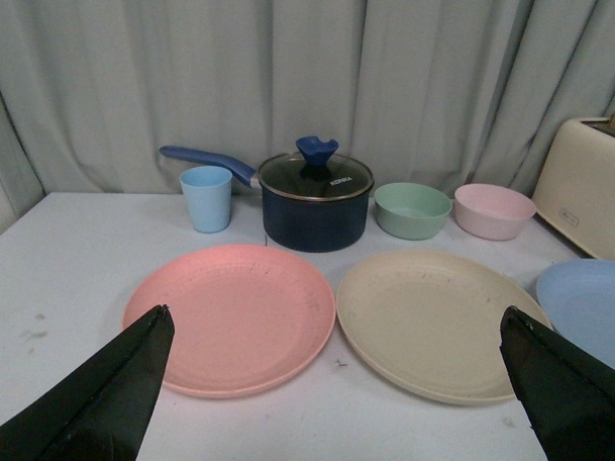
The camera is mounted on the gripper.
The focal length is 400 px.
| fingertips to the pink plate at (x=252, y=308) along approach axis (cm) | 28.3 |
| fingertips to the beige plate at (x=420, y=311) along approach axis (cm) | 27.3 |
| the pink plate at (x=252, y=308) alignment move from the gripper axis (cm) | left by 5.4, down by 25.3 |
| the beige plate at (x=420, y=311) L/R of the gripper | right |
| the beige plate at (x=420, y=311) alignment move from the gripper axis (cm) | right by 14.0, down by 25.0 |
